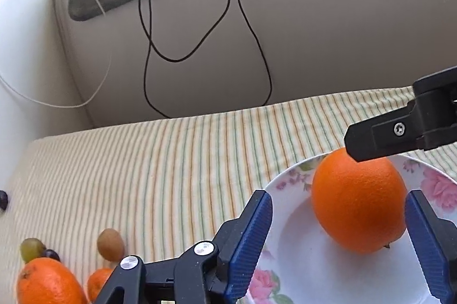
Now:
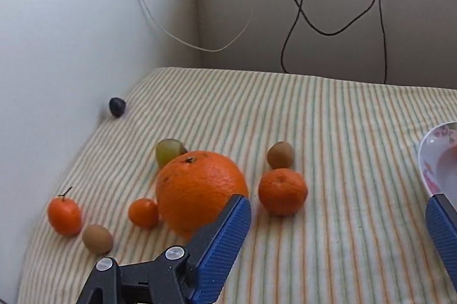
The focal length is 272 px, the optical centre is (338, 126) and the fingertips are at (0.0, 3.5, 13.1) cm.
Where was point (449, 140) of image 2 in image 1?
[304, 187]
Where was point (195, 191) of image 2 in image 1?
out of view
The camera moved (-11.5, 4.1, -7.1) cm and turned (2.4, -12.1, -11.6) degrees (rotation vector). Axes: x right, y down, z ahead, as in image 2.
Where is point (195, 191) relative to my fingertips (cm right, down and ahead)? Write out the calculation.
Match in image 1: out of view, so can't triangulate
Depth ≈ 16.0 cm
Right of the camera ≈ -9.5 cm
Down from the camera ≈ 4.3 cm
From the fingertips = (right, down, depth) − fingertips = (-9.5, 4.3, 16.0) − (0.0, 3.5, 13.1) = (-9.5, 0.8, 2.9) cm
Is that point where the fingertips would close? no
